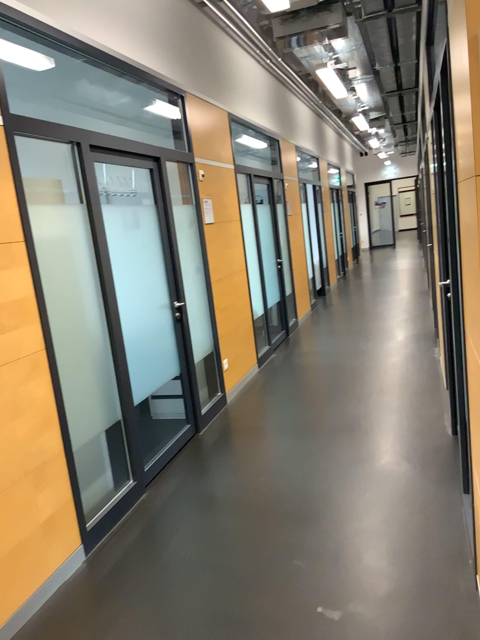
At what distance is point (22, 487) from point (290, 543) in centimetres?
125

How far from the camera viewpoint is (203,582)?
2.39m

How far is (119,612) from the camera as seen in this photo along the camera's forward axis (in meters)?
2.26

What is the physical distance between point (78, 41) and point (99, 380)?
1855 mm

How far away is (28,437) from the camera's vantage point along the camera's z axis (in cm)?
237

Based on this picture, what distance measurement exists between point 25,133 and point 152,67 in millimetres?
1553

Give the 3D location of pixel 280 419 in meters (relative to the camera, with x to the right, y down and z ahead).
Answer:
(0.31, 0.77, 4.23)

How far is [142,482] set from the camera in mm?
3327

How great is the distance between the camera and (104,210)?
3107mm

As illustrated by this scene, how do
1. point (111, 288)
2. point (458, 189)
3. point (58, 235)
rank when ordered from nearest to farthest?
point (458, 189)
point (58, 235)
point (111, 288)

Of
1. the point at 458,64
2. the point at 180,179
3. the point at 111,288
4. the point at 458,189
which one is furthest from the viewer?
the point at 180,179

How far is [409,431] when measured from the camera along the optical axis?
12.1 feet

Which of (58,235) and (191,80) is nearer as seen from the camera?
(58,235)

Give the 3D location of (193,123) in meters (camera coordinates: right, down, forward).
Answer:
(-0.39, -1.66, 4.58)

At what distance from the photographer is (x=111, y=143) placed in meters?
3.18

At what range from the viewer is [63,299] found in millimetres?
2721

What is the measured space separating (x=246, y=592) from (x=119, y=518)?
98 centimetres

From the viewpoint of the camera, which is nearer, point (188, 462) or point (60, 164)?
point (60, 164)

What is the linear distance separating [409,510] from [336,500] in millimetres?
384

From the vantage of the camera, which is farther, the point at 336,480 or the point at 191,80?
the point at 191,80

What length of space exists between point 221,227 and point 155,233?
1.11 m

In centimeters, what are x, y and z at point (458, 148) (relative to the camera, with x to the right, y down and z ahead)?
(74, -58, 184)

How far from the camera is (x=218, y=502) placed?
9.99 feet
